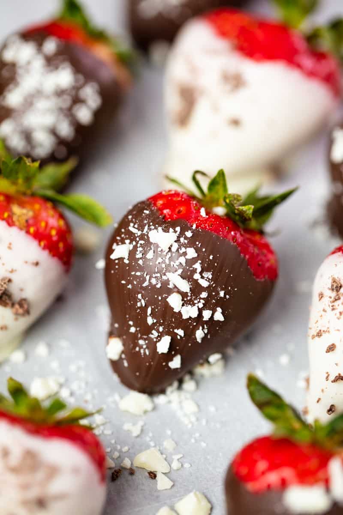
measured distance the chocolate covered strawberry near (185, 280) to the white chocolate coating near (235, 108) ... 5.9 centimeters.
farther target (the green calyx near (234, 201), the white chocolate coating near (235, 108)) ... The white chocolate coating.
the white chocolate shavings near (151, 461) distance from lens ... 20.2 centimeters.
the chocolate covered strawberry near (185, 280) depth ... 20.0 centimeters.
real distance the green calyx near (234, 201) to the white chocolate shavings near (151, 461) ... 5.3 centimeters.
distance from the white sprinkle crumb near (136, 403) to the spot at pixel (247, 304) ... 3.0 centimeters.
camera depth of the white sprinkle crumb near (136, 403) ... 21.0 centimeters.
